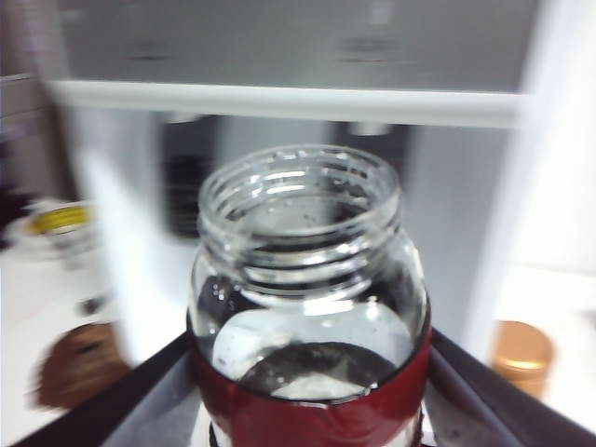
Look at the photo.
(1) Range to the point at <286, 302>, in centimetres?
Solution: About 9.3 cm
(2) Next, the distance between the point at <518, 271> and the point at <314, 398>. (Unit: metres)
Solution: About 0.447 m
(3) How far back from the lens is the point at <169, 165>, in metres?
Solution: About 0.245 m
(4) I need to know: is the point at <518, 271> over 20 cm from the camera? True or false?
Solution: True
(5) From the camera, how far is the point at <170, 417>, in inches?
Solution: About 3.7 in
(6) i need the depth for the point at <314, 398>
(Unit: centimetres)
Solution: About 8.7 cm
